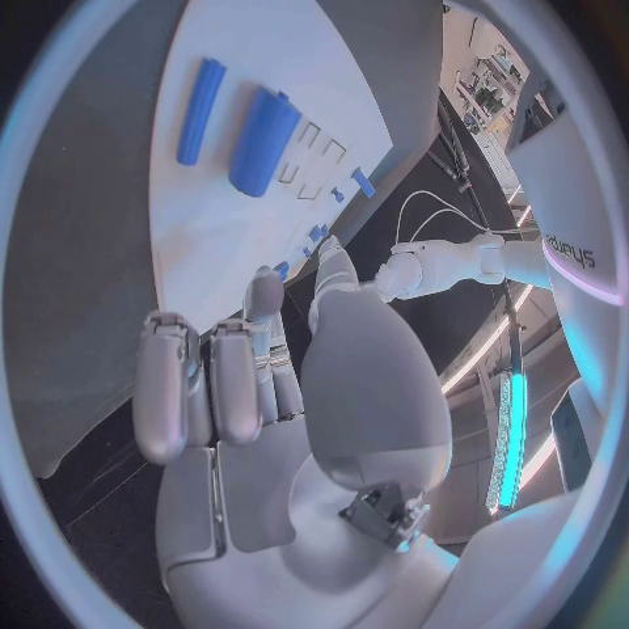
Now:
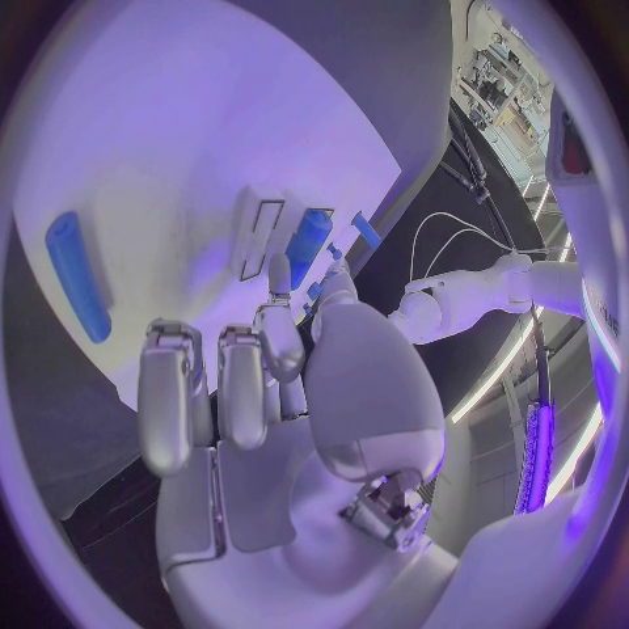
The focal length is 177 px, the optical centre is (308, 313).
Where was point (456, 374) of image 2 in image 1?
[434, 348]
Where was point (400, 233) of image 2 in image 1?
[387, 209]
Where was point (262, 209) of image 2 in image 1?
[310, 129]
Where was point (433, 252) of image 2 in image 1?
[416, 228]
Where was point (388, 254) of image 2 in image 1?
[375, 227]
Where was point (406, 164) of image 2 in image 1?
[398, 140]
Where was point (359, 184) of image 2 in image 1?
[362, 142]
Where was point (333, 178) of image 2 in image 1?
[347, 131]
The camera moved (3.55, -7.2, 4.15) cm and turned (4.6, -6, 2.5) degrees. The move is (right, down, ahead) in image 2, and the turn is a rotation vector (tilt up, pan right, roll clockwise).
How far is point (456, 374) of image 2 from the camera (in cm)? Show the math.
Match in image 1: (434, 348)
Lens distortion: too large to triangulate
Depth ≈ 80.5 cm
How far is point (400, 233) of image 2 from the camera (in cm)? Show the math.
Match in image 1: (387, 209)
Lens distortion: too large to triangulate
Depth ≈ 63.0 cm
